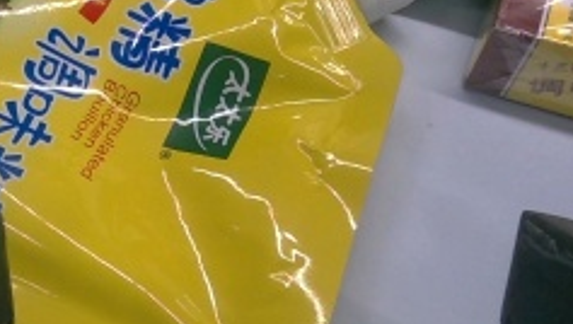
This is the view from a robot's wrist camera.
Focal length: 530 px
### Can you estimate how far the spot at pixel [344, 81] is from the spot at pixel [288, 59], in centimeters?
1.6 centimeters

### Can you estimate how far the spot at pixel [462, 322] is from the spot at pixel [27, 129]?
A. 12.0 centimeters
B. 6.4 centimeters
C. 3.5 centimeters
A

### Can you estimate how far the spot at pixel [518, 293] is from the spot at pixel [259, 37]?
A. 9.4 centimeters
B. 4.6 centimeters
A

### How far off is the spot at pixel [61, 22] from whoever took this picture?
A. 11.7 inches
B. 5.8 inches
B

